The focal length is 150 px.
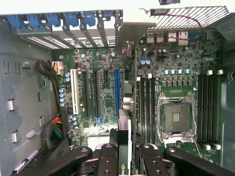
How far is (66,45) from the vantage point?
24.2 cm

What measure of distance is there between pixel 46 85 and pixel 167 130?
0.241 m

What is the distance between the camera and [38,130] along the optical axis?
0.719 ft

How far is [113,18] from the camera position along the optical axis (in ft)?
0.546

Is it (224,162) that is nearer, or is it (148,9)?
(148,9)

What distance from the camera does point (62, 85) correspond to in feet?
0.921

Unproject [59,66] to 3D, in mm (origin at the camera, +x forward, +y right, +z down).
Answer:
(258, -104, -42)

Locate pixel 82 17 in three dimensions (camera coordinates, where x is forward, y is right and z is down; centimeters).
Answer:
(16.0, -3.9, -8.1)

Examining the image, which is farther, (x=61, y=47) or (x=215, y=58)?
(x=215, y=58)

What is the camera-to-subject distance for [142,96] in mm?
282

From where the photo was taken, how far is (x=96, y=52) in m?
0.277

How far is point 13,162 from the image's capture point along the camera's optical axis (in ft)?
0.541

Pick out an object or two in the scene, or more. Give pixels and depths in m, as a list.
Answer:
- gpu [125,143]: 0.122 m
- blue retention clips [55,20]: 0.156 m
- empty processor socket [175,117]: 0.288 m
- motherboard [176,84]: 0.277 m

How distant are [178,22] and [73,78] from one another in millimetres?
198

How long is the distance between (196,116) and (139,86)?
0.443ft

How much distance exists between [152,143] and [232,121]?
15.3 cm

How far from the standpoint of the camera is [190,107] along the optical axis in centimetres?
28.7

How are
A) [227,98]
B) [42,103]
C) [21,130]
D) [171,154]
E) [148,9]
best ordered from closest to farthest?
[171,154], [148,9], [21,130], [42,103], [227,98]
